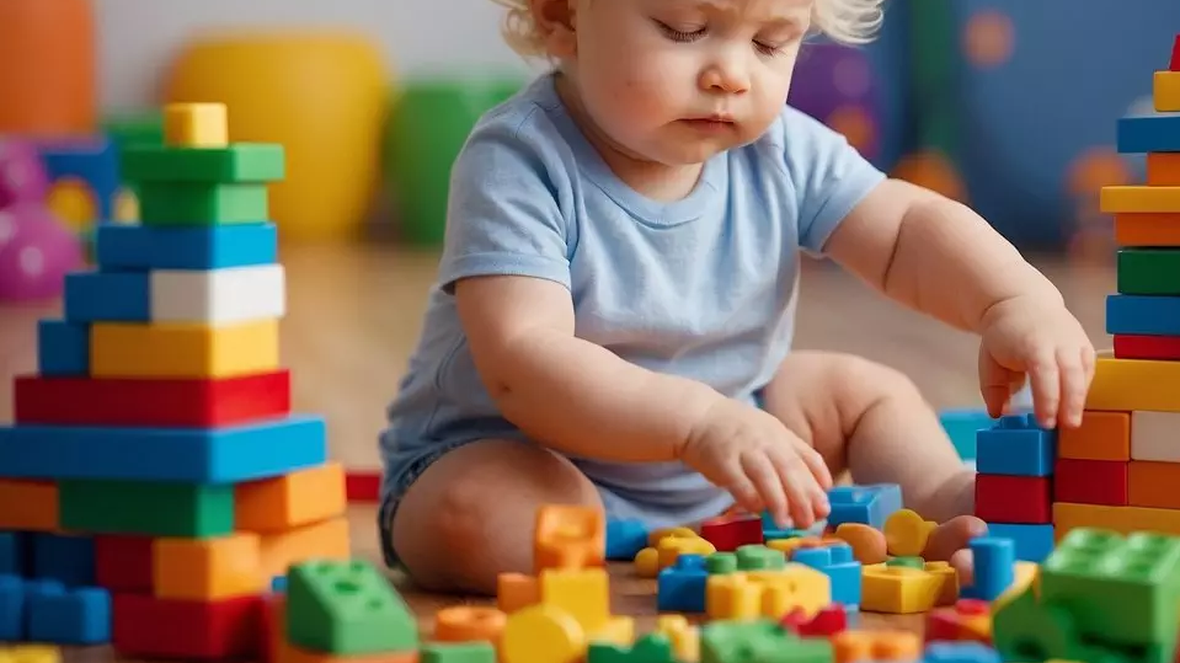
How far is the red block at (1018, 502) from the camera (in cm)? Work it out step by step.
Edges: (974, 498), (1052, 500)
True size ≈ 3.2 cm
Size in pixels = √((1052 - 974)² + (500 - 498)²) = 78 px
Focal length ≈ 3270 px
Distance = focal length · true size / size in pixels = 3270 · 3.2 / 78 = 134.2 cm
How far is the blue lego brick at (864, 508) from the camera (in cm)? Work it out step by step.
Edges: (829, 503), (902, 506)
True size ≈ 3.1 cm
Size in pixels = √((902 - 829)² + (506 - 503)²) = 73 px
Distance = focal length · true size / size in pixels = 3270 · 3.1 / 73 = 138.9 cm
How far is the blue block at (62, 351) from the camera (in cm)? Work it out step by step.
Edges: (62, 319), (62, 376)
True size ≈ 2.1 cm
Size in pixels = 376 - 319 = 57 px
Distance = focal length · true size / size in pixels = 3270 · 2.1 / 57 = 120.5 cm
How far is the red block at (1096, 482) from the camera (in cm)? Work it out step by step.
Edges: (1054, 480), (1127, 484)
True size ≈ 3.0 cm
Size in pixels = √((1127 - 1054)² + (484 - 480)²) = 73 px
Distance = focal length · true size / size in pixels = 3270 · 3.0 / 73 = 134.4 cm
